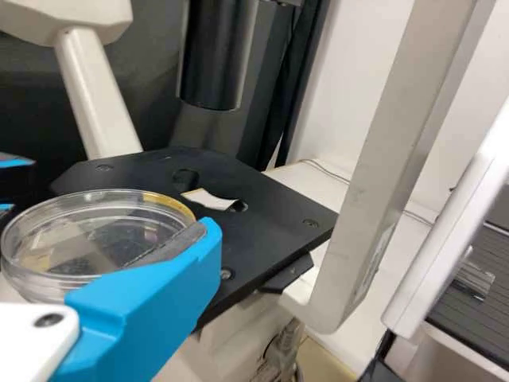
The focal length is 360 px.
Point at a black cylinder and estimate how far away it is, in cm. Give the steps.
Pixel: (219, 28)
Opposite edges: (184, 49), (248, 56)
Span in the image = sqrt((248 - 184)^2 + (56 - 49)^2) = 64 px
True span: about 4.2 cm
Distance from the camera = focal length * true span / span in the image = 360 * 4.2 / 64 = 23.6 cm
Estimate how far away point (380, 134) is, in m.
0.19
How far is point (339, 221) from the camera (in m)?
0.21
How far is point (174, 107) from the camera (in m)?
0.86
